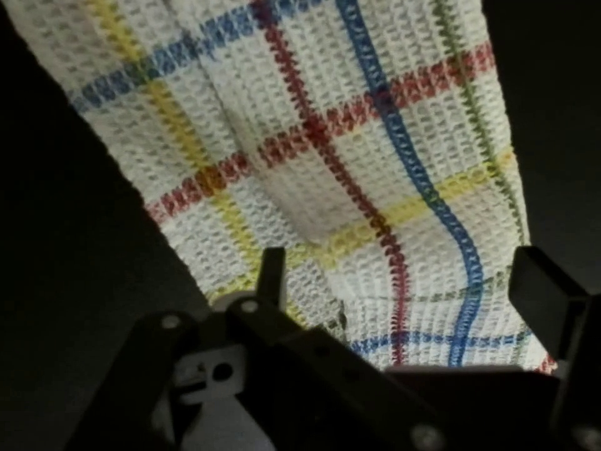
[request] How far away does the towel located at x=315, y=169 sit from the point where this was shot?
[A] 0.854 metres
[B] 0.172 metres
[C] 0.501 metres
[D] 0.294 metres
[reply] B
[request] How far away does the point at x=156, y=402 sit from the point where this was shot?
[A] 0.085 metres
[B] 0.179 metres
[reply] A
[request] How far away does the point at x=260, y=44 sit from the point where this was shot?
[A] 0.098 metres
[B] 0.061 metres
[C] 0.159 metres
[D] 0.257 metres
[reply] C
[request] How far away does the point at x=266, y=191 sit from the point where this was shot?
[A] 0.112 metres
[B] 0.177 metres
[reply] B
[request] How far away does the point at x=297, y=243 sit from the point where this was shot?
[A] 0.058 metres
[B] 0.188 metres
[C] 0.339 metres
[D] 0.105 metres
[reply] B
